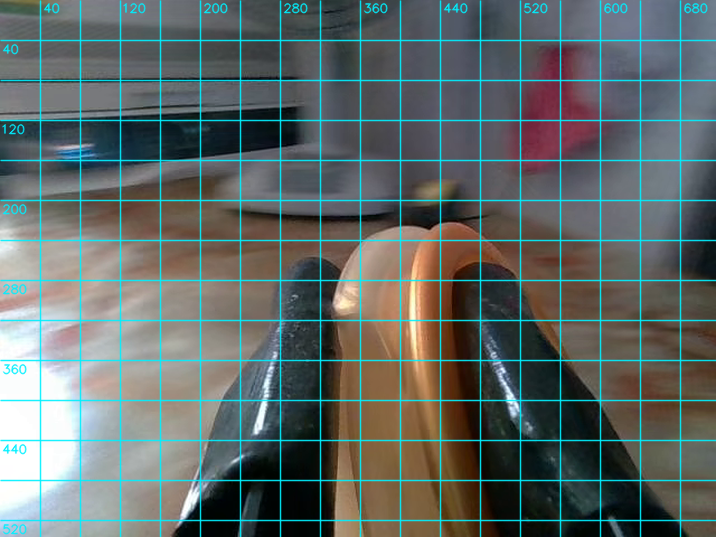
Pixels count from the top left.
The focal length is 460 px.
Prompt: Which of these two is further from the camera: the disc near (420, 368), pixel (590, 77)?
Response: Pixel (590, 77) is more distant.

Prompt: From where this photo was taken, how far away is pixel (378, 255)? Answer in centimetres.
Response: I'd estimate 9.8 cm.

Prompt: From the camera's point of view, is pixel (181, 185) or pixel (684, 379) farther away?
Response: I think pixel (181, 185).

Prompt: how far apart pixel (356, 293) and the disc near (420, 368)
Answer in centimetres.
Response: ~2.1 cm

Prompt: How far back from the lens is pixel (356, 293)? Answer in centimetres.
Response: I'd say 8.6 cm.

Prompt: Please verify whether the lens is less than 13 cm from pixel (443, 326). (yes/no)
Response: yes

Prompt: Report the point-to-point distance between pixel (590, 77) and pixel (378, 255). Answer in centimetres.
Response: Estimated: 59.1 cm.

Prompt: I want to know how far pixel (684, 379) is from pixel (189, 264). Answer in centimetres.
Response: It's about 44.0 cm.

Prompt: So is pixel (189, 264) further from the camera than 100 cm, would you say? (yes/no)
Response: no

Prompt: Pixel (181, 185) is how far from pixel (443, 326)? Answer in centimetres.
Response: Around 75.8 cm, point to point.

